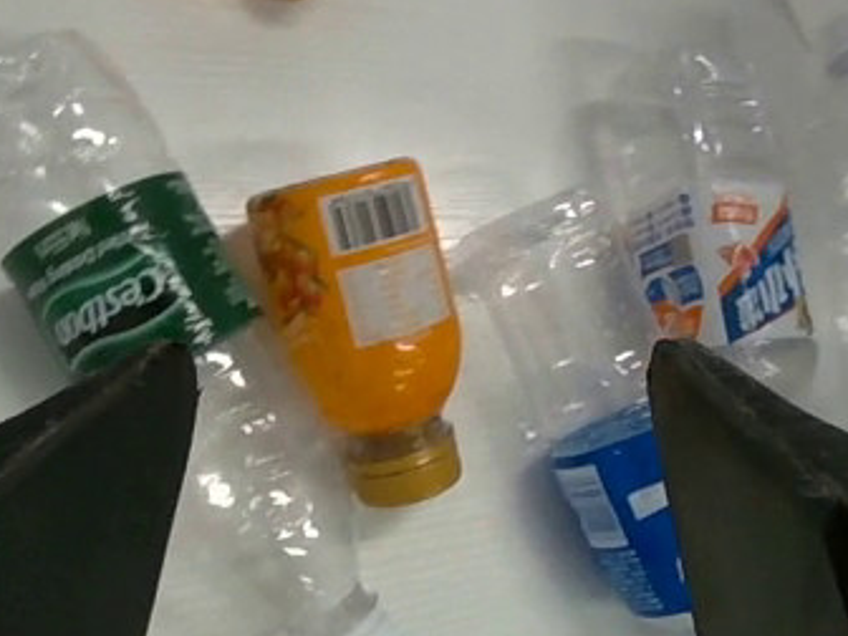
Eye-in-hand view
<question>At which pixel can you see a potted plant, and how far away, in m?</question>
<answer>I don't see the potted plant anywhere in the frame.</answer>
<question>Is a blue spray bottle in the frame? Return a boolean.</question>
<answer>False</answer>
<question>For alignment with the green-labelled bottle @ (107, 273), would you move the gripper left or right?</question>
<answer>Left, I think.</answer>
